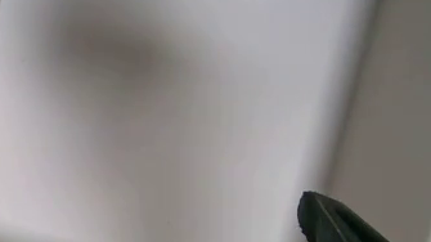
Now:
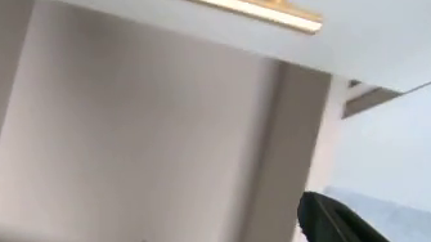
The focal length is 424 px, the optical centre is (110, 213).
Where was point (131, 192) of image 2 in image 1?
[159, 177]
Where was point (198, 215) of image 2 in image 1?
[252, 210]
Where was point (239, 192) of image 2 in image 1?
[311, 178]
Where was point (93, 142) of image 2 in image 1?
[106, 106]
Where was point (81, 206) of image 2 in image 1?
[89, 196]
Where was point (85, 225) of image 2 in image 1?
[94, 223]
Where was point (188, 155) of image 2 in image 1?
[239, 125]
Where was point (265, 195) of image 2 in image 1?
[354, 181]
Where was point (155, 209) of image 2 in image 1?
[191, 200]
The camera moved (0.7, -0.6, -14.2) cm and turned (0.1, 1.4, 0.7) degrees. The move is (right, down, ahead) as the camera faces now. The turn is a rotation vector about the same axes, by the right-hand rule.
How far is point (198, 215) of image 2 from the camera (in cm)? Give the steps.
Match in image 1: (252, 210)
Lens distortion: small
With the camera's turn undone = (252, 210) rotated by (-0.1, -1.4, -0.7) degrees = (241, 209)
Parallax in x = 241 - 198 = 43 px
Pixels from centre = 241 - 110 = 131 px
Depth = (focal length × move right - pixels from centre × move ahead) / parallax = (424 × 0.7 - 131 × (-14.2)) / 43 = (296.8 - (-1860.2)) / 43 = 2157 / 43 = 50.2 cm
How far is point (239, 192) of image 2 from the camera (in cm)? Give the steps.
Match in image 1: (311, 178)
Lens distortion: small
With the camera's turn undone = (311, 178) rotated by (-0.1, -1.4, -0.7) degrees = (298, 177)
Parallax in x = 298 - 239 = 59 px
Pixels from centre = 298 - 110 = 188 px
Depth = (focal length × move right - pixels from centre × move ahead) / parallax = (424 × 0.7 - 188 × (-14.2)) / 59 = (296.8 - (-2669.6)) / 59 = 2966.4 / 59 = 50.3 cm
